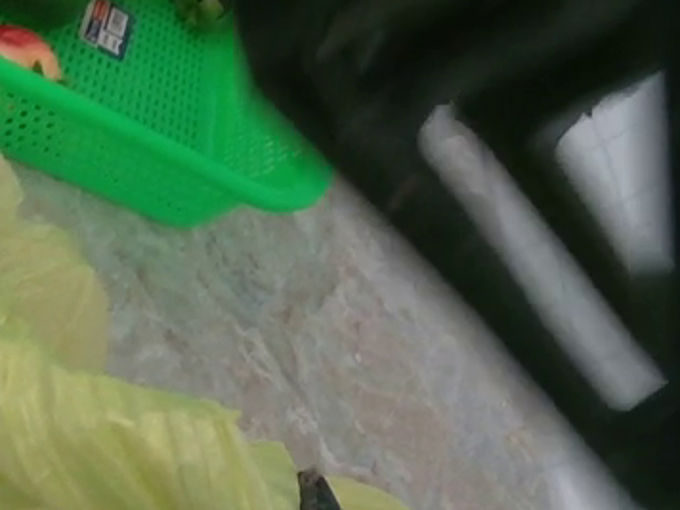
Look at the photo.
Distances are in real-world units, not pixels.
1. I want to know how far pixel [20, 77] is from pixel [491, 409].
about 46.0 cm
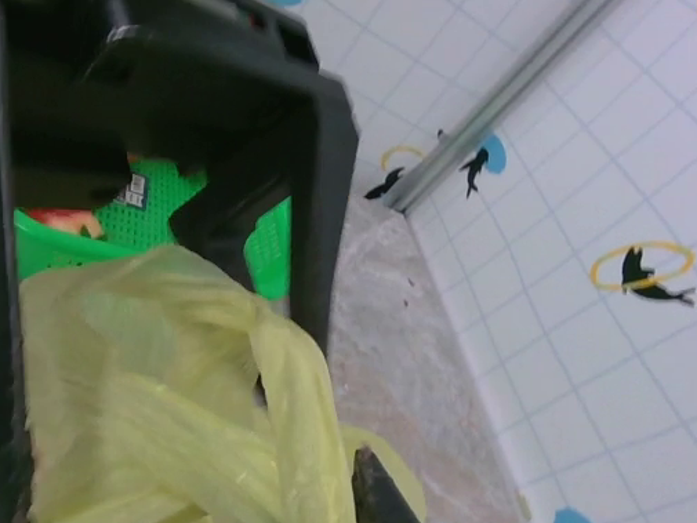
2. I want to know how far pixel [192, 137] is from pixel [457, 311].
about 70.6 cm
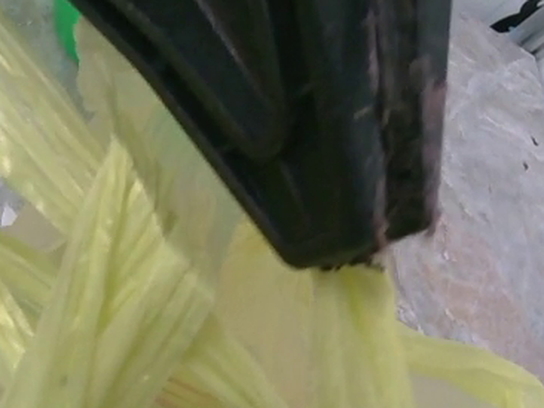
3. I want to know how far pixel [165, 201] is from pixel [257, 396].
about 3.9 cm
